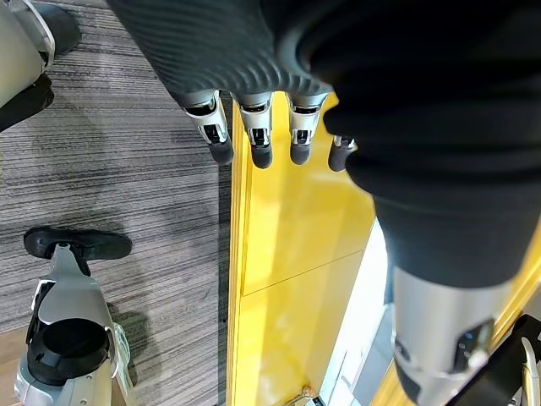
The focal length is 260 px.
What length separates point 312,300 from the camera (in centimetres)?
79.3

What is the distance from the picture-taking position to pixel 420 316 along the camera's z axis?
0.220 feet

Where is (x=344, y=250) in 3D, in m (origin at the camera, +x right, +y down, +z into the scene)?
(0.200, 0.095, 0.780)

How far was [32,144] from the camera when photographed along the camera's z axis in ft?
1.517

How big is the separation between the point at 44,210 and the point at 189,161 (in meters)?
0.292

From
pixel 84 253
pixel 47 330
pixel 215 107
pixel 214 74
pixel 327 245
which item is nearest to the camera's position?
pixel 214 74

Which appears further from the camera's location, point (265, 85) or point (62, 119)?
point (62, 119)

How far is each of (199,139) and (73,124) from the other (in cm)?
23.1

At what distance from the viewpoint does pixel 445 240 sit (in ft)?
0.183

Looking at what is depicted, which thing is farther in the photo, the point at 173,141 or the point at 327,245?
the point at 327,245

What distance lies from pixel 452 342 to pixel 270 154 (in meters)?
0.156

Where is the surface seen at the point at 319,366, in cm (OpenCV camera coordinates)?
(17.2, 58.8, 105.7)

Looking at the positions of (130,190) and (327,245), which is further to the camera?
(327,245)

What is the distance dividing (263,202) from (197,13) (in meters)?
0.450

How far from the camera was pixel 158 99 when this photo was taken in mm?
536

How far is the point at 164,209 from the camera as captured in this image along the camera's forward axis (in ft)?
2.088

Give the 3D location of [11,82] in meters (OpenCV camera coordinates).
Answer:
(-0.182, -0.093, 0.178)

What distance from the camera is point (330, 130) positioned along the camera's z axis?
0.244 ft

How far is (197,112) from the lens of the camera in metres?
0.122

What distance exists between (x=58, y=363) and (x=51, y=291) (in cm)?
15.0

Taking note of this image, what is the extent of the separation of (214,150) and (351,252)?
2.325ft

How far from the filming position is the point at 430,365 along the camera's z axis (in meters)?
0.071

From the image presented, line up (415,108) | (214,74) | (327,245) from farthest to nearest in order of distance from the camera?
(327,245)
(214,74)
(415,108)
